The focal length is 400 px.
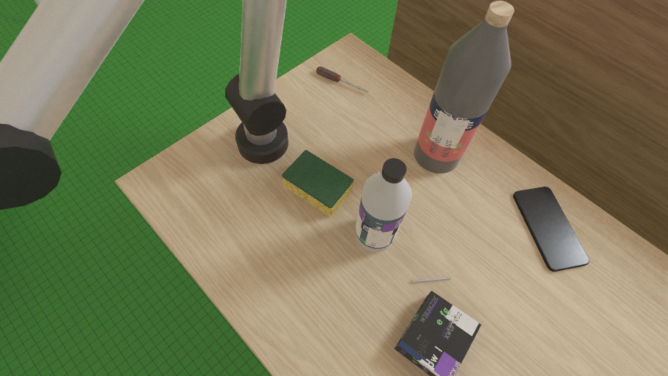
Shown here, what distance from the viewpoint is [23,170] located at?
318mm

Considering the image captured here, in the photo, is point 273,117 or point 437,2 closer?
point 273,117

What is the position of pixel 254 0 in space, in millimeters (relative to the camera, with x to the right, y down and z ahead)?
(-99, -234, 495)

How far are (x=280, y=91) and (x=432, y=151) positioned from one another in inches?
13.45

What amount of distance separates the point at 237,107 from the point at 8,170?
357 millimetres

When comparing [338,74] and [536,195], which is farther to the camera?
[338,74]

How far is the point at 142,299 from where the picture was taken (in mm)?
1312

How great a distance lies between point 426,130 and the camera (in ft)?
2.223

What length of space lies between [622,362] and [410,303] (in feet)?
1.036

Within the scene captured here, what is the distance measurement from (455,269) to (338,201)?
22.1 cm

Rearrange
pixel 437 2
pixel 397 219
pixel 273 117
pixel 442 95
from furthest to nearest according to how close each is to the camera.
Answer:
pixel 437 2 → pixel 273 117 → pixel 442 95 → pixel 397 219

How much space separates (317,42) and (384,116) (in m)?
1.324

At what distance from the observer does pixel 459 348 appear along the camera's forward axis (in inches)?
21.76

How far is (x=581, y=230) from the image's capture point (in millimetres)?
687

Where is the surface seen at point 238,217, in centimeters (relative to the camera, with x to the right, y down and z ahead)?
(-16.3, 5.0, 67.6)

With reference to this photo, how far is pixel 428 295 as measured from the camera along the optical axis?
58.9 centimetres

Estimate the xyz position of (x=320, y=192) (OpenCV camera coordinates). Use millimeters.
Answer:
(-22, 8, 663)

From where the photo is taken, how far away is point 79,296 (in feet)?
4.294

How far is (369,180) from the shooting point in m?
0.547

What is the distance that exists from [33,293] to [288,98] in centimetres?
115.4

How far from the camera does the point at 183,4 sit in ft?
6.850

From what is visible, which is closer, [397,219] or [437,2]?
[397,219]

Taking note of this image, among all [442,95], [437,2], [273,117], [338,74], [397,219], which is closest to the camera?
[397,219]
